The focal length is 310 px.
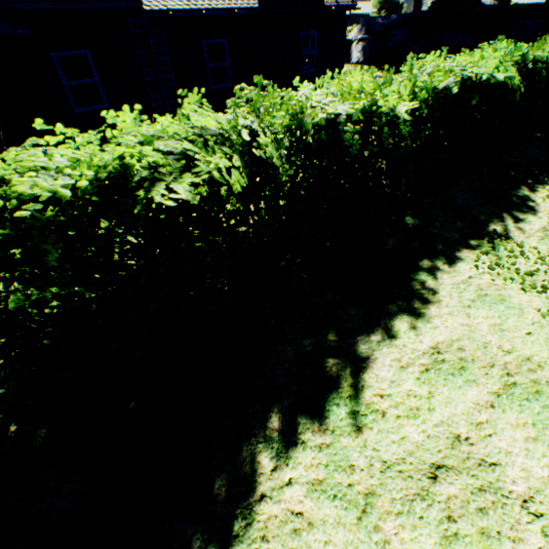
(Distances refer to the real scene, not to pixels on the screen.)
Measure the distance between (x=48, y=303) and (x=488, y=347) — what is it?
4869 millimetres

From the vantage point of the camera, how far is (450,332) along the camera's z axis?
3.82 metres

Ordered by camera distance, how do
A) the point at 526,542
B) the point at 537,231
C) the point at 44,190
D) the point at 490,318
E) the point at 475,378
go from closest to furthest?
1. the point at 44,190
2. the point at 526,542
3. the point at 475,378
4. the point at 490,318
5. the point at 537,231

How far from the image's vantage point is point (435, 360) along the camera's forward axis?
11.6 ft

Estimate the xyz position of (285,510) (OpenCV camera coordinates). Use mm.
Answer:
(103, 2089, 2814)

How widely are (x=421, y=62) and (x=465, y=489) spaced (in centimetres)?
687

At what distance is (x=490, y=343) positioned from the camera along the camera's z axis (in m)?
3.65

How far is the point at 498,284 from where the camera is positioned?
14.7 ft

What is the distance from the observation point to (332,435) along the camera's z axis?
10.5 ft

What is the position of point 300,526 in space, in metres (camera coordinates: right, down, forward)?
(0.23, 2.16, 2.73)

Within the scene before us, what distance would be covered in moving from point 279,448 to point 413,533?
1318 millimetres

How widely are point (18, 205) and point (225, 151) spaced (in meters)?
1.78

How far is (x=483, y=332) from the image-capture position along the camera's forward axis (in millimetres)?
3785

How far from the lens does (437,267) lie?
15.7 ft

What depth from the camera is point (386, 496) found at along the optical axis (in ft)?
9.23

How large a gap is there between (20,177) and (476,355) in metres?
4.73

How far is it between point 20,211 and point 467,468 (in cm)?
431

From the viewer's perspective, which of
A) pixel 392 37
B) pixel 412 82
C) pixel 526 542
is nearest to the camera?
pixel 526 542

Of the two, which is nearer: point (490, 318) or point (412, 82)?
point (490, 318)

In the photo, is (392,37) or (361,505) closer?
(361,505)

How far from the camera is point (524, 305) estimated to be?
4.09m

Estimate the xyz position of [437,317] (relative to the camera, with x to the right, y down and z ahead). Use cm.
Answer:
(215, 56, 402)

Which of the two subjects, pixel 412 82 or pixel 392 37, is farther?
pixel 392 37
